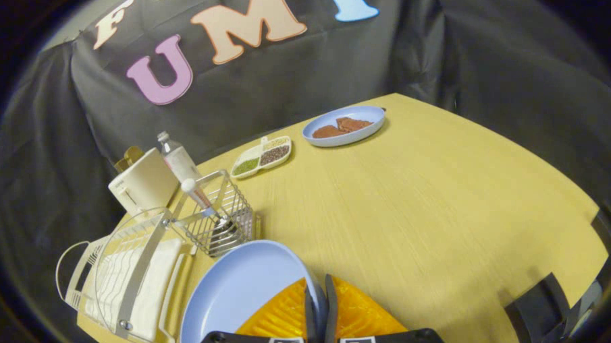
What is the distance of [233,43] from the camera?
2.123 feet

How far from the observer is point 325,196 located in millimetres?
327

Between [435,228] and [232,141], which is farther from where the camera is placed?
[232,141]

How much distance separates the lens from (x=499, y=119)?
0.535 meters

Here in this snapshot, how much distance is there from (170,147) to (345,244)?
0.487 meters

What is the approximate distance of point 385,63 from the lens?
639mm

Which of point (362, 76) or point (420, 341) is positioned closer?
point (420, 341)

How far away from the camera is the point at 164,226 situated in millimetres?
280

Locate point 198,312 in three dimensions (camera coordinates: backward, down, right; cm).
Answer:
(-17.8, 17.6, -12.6)

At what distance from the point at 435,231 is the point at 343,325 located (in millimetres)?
177

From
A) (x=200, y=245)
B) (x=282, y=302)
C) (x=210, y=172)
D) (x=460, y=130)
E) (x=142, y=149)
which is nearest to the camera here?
(x=282, y=302)

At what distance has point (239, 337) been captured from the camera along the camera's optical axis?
60mm

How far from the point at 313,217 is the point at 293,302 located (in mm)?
204

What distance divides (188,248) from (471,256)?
16.14 inches

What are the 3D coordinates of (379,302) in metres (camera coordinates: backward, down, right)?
(-0.163, 0.138, 0.067)

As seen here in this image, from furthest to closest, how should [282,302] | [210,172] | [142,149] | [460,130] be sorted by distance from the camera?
[142,149] > [210,172] > [460,130] > [282,302]

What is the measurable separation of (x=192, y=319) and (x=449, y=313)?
0.263m

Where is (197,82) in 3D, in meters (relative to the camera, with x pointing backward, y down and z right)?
(-0.725, -0.407, -0.422)

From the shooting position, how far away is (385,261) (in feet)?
0.652

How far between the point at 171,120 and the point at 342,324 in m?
0.995

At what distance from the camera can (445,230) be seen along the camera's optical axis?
19.6 centimetres

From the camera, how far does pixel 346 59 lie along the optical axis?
26.19 inches

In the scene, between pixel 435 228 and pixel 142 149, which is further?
pixel 142 149
